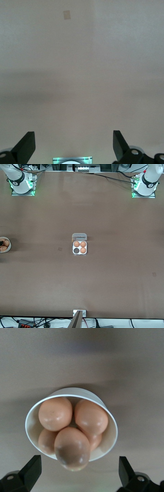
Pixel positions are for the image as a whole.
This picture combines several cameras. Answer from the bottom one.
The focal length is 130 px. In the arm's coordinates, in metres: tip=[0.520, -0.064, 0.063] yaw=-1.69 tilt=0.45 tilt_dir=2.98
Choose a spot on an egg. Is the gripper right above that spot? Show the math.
Egg: at (72, 448)
Where the gripper would land: (81, 458)
Gap right in the picture ≈ -0.009 m
Gap up in the picture ≈ 0.023 m
Picture right, in the arm's axes = (cos(yaw), sin(yaw)) = (cos(-1.69), sin(-1.69)) = (-0.119, -0.993)
Picture up, in the arm's axes = (-sin(yaw), cos(yaw)) = (0.993, -0.119)
Move = gap right × picture right + gap up × picture up = -0.009 × (-0.119, -0.993) + 0.023 × (0.993, -0.119) = (0.024, 0.006) m
Goal = tip + move = (0.520, -0.064) + (0.024, 0.006) = (0.544, -0.058) m
Distance to move = √(0.024² + 0.006²) = 0.025 m
Lined up (within 0.02 m)? 0.025 ≥ 0.02, so no
